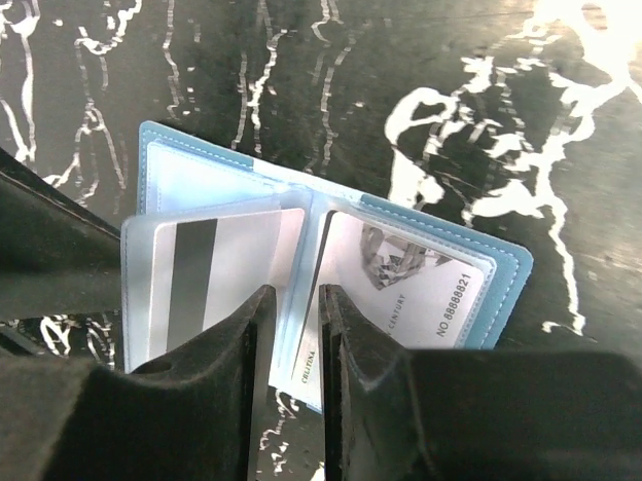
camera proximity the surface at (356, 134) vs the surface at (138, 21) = surface at (356, 134)
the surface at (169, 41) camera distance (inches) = 6.1
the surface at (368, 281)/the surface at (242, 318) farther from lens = surface at (368, 281)
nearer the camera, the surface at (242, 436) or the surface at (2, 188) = surface at (242, 436)
